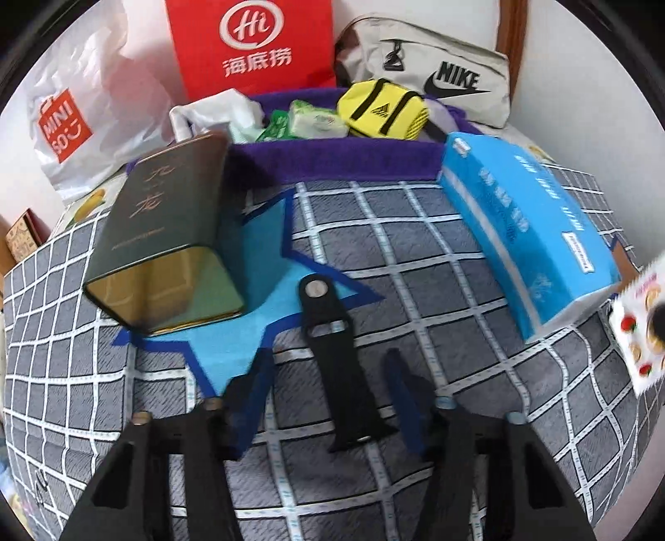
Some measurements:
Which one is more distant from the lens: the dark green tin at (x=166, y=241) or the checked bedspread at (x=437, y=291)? The checked bedspread, it's more distant.
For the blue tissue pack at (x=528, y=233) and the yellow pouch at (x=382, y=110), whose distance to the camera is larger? The yellow pouch lies farther out.
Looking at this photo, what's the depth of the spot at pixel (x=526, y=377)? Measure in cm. Roughly 11 cm from the viewpoint.
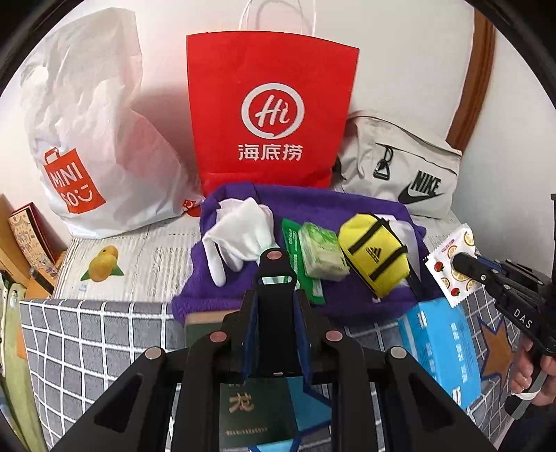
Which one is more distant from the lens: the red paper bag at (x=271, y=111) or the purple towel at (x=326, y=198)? The purple towel, it's more distant.
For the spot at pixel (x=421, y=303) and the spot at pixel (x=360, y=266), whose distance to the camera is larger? The spot at pixel (x=360, y=266) lies farther out.
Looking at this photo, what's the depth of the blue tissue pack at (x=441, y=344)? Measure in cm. Roughly 16 cm from the viewpoint.
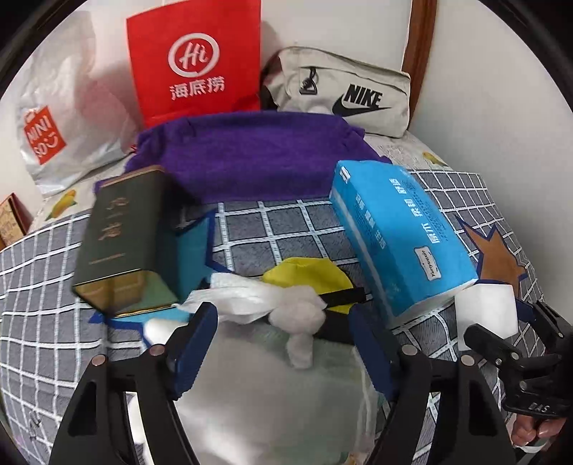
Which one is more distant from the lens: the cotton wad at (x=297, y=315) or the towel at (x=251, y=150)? The towel, it's more distant.
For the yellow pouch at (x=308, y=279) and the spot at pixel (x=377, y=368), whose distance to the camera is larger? The yellow pouch at (x=308, y=279) lies farther out.
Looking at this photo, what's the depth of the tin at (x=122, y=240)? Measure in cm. Roughly 12 cm from the viewpoint.
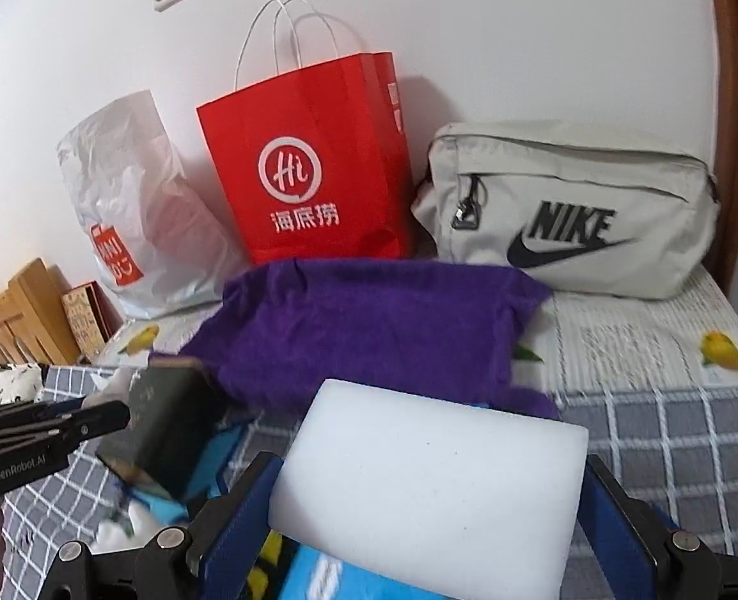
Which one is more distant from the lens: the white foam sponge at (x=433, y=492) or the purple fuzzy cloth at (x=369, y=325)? The purple fuzzy cloth, it's more distant.
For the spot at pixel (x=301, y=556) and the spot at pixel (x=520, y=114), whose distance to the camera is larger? The spot at pixel (x=520, y=114) lies farther out.
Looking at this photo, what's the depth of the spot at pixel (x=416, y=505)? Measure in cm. Roughly 8 cm from the viewpoint.
